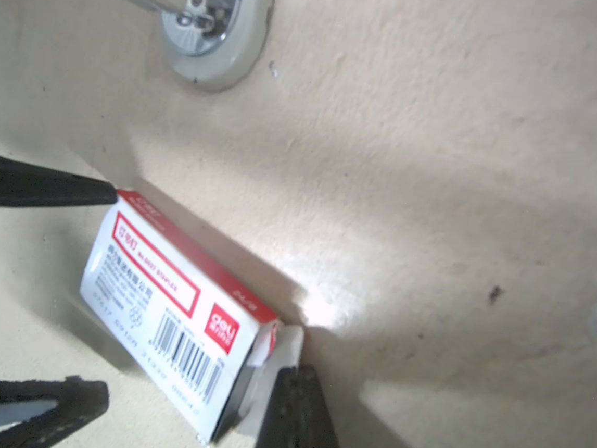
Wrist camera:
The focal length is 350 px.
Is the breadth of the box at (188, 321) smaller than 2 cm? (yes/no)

no

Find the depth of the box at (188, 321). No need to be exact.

approximately 10 cm

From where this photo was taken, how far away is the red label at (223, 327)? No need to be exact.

approximately 10 cm

